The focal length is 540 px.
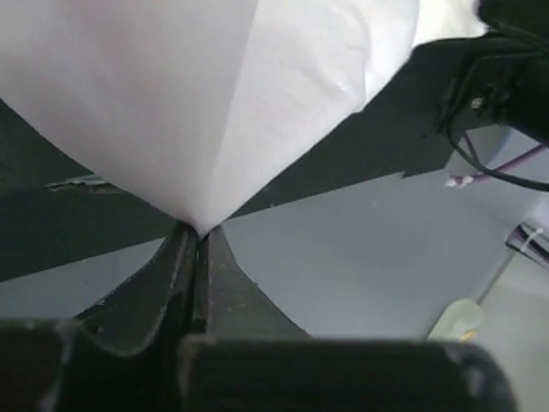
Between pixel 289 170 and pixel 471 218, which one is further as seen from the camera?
pixel 471 218

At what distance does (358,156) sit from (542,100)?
0.561 feet

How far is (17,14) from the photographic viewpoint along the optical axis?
0.450 ft

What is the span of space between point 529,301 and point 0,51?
0.892m

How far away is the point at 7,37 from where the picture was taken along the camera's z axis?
0.138 meters

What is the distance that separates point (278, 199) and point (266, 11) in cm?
20.8

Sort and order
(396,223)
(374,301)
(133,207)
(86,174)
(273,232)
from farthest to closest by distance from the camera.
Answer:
(374,301) → (396,223) → (273,232) → (133,207) → (86,174)

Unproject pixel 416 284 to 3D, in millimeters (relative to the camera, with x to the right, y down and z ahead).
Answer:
(167, 91, 660)

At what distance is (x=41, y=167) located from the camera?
233mm

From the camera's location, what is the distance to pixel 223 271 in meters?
0.103

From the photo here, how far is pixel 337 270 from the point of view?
1.637ft

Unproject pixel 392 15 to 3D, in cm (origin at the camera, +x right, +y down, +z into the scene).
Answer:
(4.4, -7.1, 20.1)

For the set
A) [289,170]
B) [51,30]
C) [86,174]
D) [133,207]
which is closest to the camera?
[51,30]

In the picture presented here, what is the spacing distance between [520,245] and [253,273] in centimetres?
53.3

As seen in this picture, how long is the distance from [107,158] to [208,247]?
0.047 metres

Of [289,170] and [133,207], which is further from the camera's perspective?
[289,170]

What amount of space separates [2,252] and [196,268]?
0.179m

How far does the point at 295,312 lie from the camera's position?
0.498 metres

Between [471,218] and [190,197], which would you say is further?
[471,218]

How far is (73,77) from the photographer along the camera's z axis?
5.72 inches

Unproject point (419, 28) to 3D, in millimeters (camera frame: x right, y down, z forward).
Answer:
(59, -73, 220)

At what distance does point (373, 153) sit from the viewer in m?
0.411

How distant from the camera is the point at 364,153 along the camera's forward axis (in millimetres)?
404
